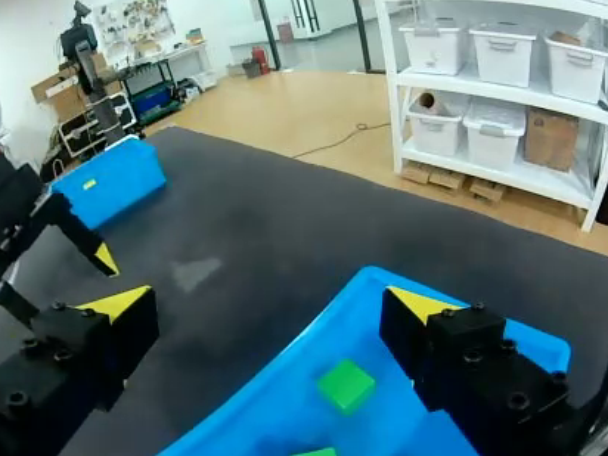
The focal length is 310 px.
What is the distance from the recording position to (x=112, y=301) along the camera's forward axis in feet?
0.292

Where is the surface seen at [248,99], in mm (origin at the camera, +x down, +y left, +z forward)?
(-1410, 604, 3200)

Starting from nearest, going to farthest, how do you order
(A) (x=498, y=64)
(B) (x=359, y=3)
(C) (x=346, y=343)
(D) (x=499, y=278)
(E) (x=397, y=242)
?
(C) (x=346, y=343), (D) (x=499, y=278), (E) (x=397, y=242), (A) (x=498, y=64), (B) (x=359, y=3)

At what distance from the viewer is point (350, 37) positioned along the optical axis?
2995 mm

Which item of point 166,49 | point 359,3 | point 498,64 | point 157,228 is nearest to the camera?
point 157,228

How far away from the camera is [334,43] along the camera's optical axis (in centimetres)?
318.3

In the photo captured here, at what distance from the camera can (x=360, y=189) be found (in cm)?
42.0

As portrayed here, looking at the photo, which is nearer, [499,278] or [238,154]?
[499,278]

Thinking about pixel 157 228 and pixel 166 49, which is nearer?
pixel 157 228

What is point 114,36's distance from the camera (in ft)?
9.071

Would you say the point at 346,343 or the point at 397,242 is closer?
the point at 346,343

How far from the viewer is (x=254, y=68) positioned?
12.613ft

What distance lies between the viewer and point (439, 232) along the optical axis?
329 mm

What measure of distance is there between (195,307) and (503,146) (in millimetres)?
1375

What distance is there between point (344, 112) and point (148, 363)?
2448 millimetres

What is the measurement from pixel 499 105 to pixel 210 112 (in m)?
2.851

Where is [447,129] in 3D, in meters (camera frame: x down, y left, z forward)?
(-0.437, -0.680, 1.295)

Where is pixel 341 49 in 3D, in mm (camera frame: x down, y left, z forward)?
(-2044, -471, 3175)

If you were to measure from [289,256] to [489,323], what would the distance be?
291mm

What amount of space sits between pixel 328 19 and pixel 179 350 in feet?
12.165

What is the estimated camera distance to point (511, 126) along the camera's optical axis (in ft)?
3.543

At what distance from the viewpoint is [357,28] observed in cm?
284.5

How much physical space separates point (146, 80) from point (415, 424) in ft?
13.686
